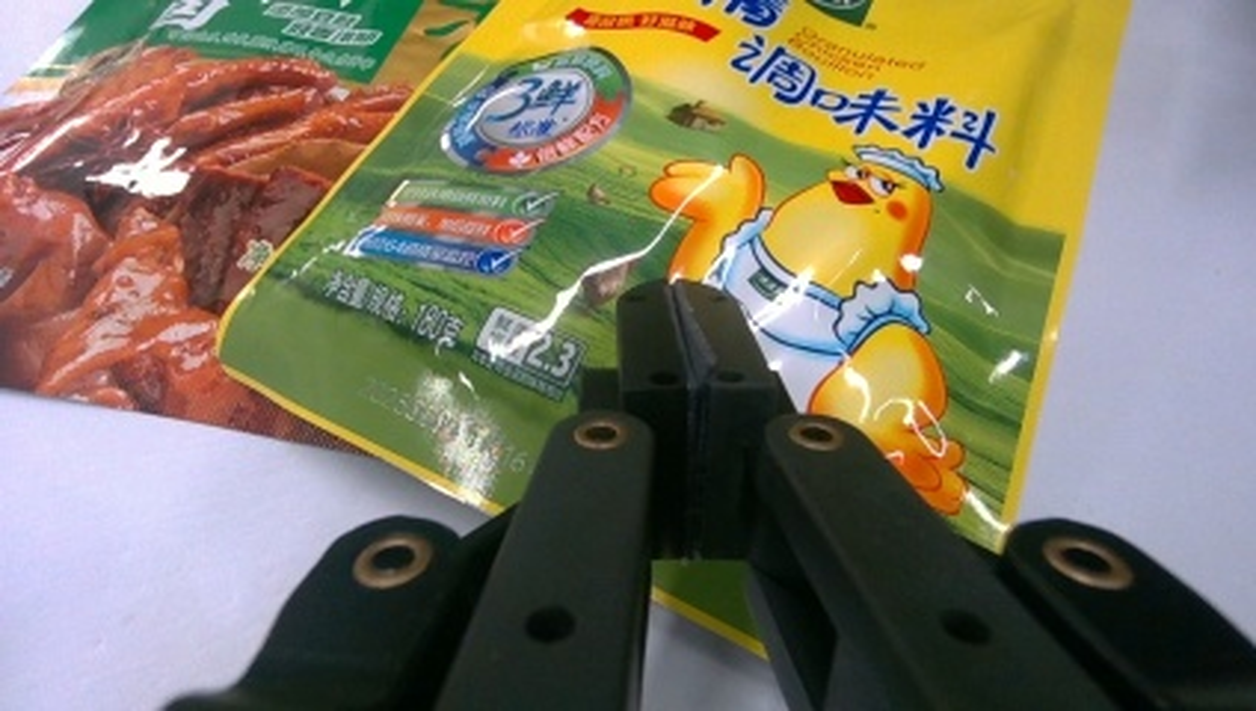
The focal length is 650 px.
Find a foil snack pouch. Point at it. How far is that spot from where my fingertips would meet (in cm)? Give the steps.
Where the fingertips would meet: pixel (685, 367), depth ≈ 11.2 cm
Foil snack pouch: pixel (822, 155), depth ≈ 13.2 cm
Ahead = object depth - fingertip depth = 13.2 - 11.2 = 2.0 cm
Right of the fingertips ≈ 3.0 cm
Down from the fingertips ≈ -4.3 cm
Distance = √(ahead² + right² + down²) = √(2.0² + 3.0² + (-4.3)²) = 5.6 cm
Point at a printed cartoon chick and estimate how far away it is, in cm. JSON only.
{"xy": [819, 262], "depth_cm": 11.8}
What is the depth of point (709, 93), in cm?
13.8
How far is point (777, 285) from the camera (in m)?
0.115
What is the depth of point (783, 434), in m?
0.075
